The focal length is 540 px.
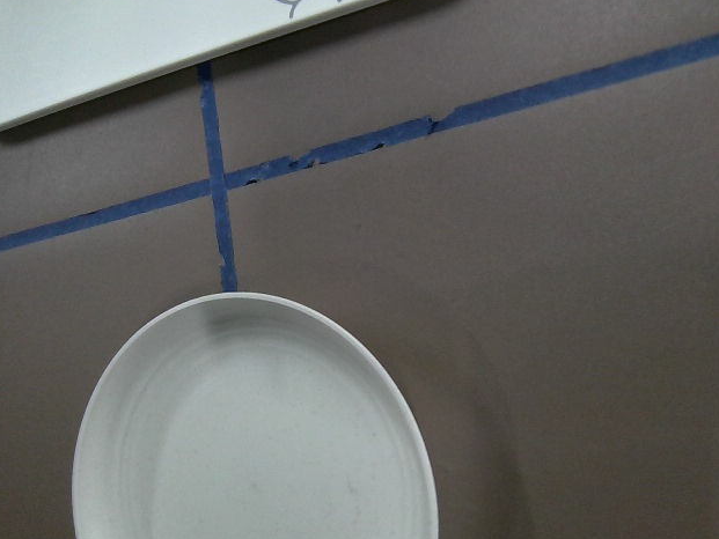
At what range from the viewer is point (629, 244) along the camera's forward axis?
0.770ft

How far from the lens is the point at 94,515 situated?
0.966 feet

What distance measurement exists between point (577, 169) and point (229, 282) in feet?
0.62

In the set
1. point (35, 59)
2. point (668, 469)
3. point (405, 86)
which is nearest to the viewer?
point (668, 469)

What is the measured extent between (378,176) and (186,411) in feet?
0.55

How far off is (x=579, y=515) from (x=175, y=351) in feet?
0.71

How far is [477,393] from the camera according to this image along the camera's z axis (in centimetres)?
25.1

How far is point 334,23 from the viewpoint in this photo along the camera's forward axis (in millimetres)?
293

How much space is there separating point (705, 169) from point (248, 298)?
0.21 meters

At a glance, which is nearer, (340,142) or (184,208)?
(340,142)

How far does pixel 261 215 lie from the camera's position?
29.9 cm

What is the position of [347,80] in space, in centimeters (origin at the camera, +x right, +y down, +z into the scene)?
(-0.6, -10.1, 28.7)

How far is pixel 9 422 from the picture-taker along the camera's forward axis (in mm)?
350

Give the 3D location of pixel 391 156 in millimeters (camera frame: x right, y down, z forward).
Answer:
(17, -58, 275)

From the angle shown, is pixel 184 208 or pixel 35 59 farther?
pixel 35 59

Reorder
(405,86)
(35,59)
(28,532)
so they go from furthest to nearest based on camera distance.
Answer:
(35,59), (28,532), (405,86)

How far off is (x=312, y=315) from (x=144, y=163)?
0.518 feet

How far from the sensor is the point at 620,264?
23.5 cm

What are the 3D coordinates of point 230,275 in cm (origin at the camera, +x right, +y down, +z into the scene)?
(-7.2, 0.4, 30.2)

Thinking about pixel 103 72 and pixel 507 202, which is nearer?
pixel 507 202

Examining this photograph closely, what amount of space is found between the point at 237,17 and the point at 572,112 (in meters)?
0.20

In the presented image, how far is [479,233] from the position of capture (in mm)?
257

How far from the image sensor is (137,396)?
30.0 centimetres
